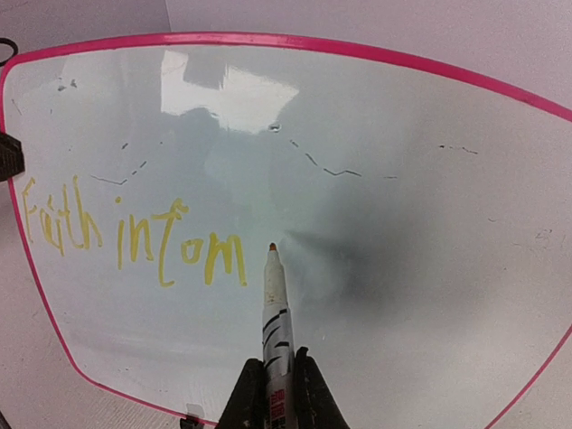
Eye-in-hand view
What is the depth value of the point at (464, 81)? (Unit: centimeters)

11.1 centimeters

Please identify which of the point at (110, 60) and the point at (157, 371) is nearest the camera.

The point at (110, 60)

So how far away from us is the point at (77, 356) in this picture? (Unit: centimeters)

22.5 centimeters

Measure how far the point at (211, 205) and the point at (445, 97) are from each other. (Unit: centimeters)

11.8 centimeters

Which lies at a shorter distance from the camera: the point at (445, 97) or the point at (211, 205)?

The point at (445, 97)

